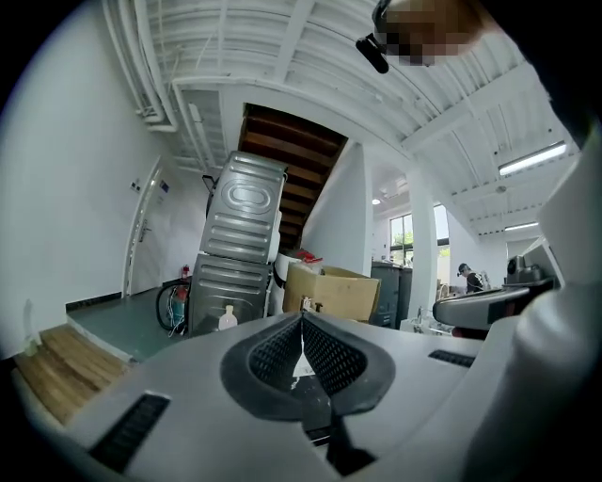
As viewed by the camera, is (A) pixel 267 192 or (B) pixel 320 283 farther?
(A) pixel 267 192

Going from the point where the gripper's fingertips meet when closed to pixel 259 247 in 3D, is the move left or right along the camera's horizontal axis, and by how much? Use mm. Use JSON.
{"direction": "left", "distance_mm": 299}

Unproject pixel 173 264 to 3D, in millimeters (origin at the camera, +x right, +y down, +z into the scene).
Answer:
(-2674, 459, 2371)

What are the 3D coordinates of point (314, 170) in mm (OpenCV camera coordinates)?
(194, -1029, 1911)

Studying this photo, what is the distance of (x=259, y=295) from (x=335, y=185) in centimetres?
175.6

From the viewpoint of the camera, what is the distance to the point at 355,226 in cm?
139.7

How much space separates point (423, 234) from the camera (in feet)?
4.50

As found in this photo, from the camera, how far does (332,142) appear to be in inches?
61.48

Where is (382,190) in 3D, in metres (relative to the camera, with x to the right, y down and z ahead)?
(1.898, -1.208, 2.951)

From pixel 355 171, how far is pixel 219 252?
1624 millimetres

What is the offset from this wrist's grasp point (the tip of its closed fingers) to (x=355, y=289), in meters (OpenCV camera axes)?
(0.338, 0.250, 0.744)

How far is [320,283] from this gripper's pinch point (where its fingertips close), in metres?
0.70

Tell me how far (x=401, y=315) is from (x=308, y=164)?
2.31 m

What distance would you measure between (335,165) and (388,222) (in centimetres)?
384.9

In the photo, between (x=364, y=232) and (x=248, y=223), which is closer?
(x=248, y=223)

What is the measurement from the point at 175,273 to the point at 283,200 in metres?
2.82

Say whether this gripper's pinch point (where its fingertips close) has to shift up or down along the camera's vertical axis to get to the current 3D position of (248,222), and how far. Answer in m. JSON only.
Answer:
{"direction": "up", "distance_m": 0.190}

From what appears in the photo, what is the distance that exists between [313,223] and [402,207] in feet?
12.05

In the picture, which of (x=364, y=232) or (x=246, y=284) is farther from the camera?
(x=364, y=232)

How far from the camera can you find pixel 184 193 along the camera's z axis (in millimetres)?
2355

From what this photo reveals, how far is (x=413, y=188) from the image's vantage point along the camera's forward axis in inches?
61.26

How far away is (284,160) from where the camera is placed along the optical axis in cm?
177.2

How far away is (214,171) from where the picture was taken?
2.30 meters

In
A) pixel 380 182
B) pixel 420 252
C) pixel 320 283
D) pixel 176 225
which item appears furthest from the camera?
pixel 380 182

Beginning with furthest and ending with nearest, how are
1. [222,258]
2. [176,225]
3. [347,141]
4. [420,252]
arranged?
[176,225] → [347,141] → [420,252] → [222,258]

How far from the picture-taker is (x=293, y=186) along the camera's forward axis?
6.667ft

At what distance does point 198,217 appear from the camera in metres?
3.15
